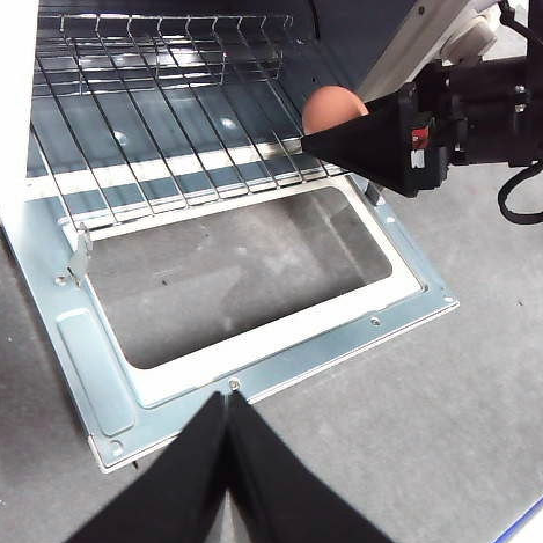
(1) Let's figure out how wide the egg is. Answer in cm.
Solution: 4.2 centimeters
